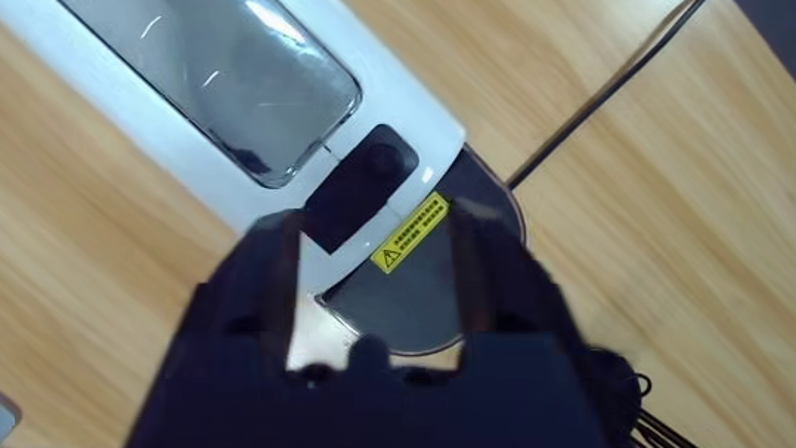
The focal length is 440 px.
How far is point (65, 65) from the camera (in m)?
0.159
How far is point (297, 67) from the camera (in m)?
0.148
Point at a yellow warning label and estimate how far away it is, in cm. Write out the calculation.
Location: (412, 235)
Edge pixels: (379, 266), (443, 199)
Size in the image = sqrt((443 - 379)^2 + (266 - 199)^2) = 93 px
Physical size: about 4.5 cm
Distance from the camera = focal length * physical size / size in the image = 440 * 4.5 / 93 = 21.3 cm
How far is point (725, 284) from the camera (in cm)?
41.5
